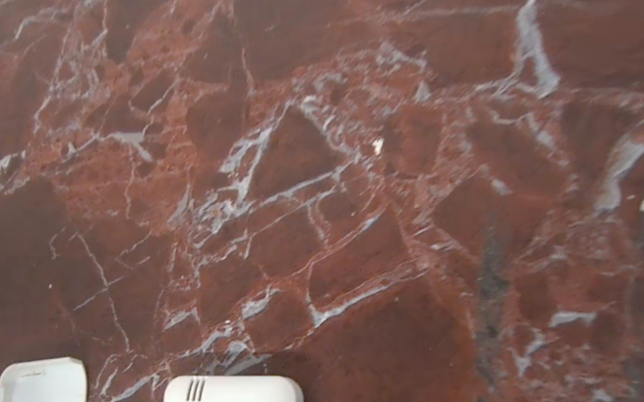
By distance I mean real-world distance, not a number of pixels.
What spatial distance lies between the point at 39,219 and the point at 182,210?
0.080 meters

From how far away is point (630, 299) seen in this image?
18.2cm

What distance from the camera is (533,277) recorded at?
19.1cm

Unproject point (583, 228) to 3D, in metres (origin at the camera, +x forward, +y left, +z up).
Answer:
(0.195, -0.098, -0.011)

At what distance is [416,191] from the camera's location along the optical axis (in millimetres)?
214

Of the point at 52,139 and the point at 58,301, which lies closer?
the point at 58,301

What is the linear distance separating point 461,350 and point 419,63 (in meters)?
0.121

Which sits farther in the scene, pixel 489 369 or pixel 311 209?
pixel 311 209

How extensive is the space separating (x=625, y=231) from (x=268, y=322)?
0.139m

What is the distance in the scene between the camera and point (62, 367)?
0.206 m

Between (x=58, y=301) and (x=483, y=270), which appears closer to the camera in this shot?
(x=483, y=270)

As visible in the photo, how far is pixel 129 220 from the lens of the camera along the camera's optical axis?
0.777 ft

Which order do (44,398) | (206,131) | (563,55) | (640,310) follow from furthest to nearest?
(206,131) > (563,55) > (44,398) > (640,310)

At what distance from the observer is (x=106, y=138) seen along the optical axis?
0.258 m

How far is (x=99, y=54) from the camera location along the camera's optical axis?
0.924 ft

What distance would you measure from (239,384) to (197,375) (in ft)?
0.101

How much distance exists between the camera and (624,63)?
21.8 centimetres

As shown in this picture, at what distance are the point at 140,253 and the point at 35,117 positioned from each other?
10.8 centimetres

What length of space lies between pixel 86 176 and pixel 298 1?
135 mm

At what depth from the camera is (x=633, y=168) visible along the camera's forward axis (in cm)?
20.0

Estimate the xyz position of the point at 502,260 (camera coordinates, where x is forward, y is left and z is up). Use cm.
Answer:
(19.6, -6.9, -2.3)

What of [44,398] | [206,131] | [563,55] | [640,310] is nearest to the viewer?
[640,310]

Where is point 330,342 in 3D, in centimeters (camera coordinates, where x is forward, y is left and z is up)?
(19.6, -0.3, -5.4)
